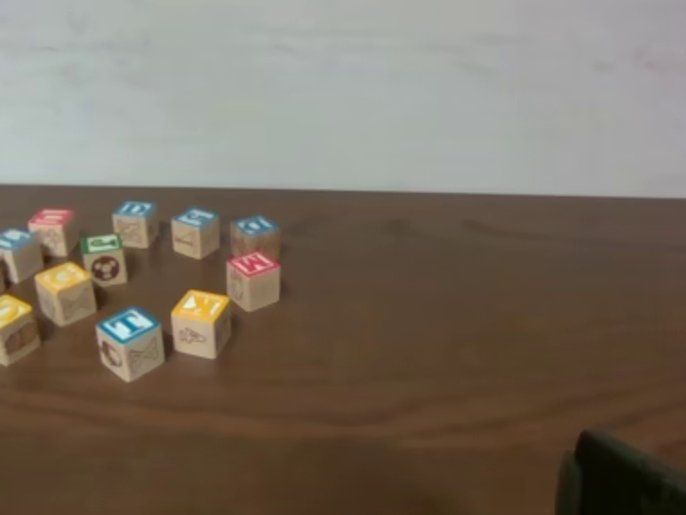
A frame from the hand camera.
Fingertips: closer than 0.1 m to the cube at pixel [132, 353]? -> no
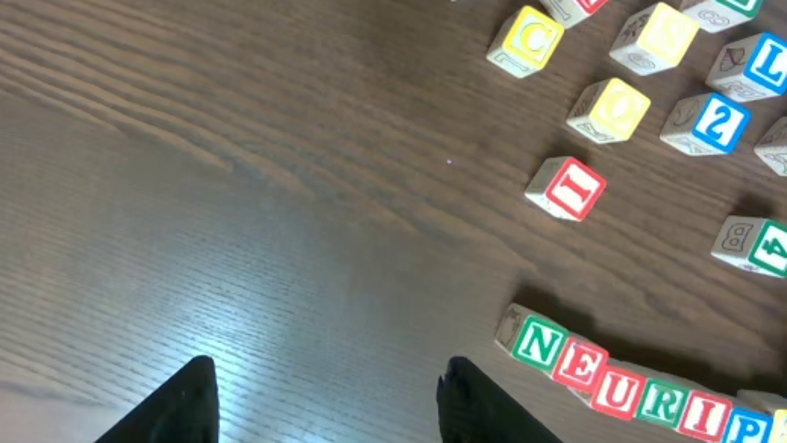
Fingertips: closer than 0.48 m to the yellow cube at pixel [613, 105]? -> yes
